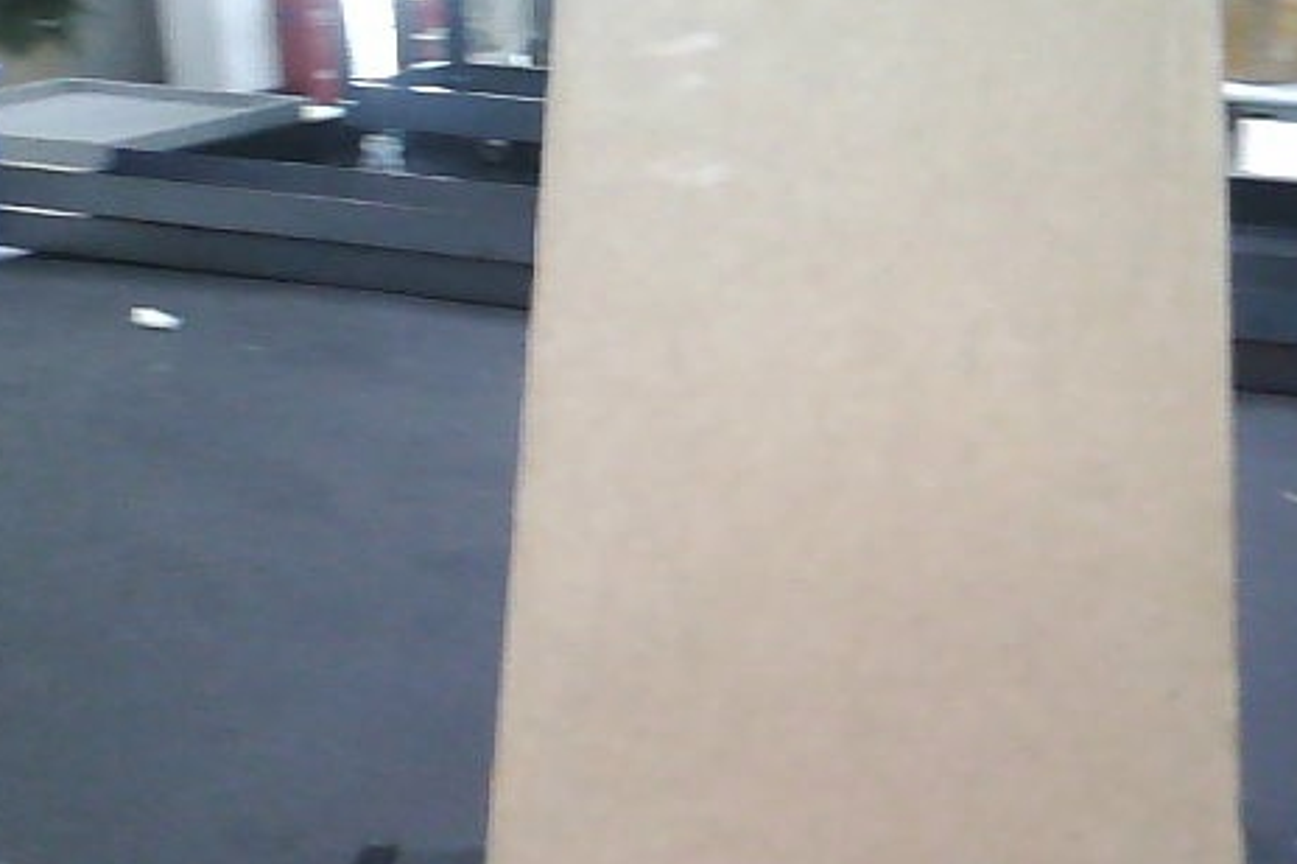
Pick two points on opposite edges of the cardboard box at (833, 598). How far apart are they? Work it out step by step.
Real size ≈ 4.5 cm
Endpoints: (510, 598), (1234, 598)
Size in pixels = 1234 - 510 = 724 px
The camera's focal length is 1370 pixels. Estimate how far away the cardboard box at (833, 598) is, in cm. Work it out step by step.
Distance = focal length × real size / size in pixels = 1370 × 4.5 / 724 = 8.5 cm
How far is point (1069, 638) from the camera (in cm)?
8.4
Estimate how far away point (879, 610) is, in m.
0.085
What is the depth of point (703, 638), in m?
0.085
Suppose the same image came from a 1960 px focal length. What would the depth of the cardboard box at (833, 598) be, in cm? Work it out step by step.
Distance = focal length × real size / size in pixels = 1960 × 4.5 / 724 = 12.2 cm
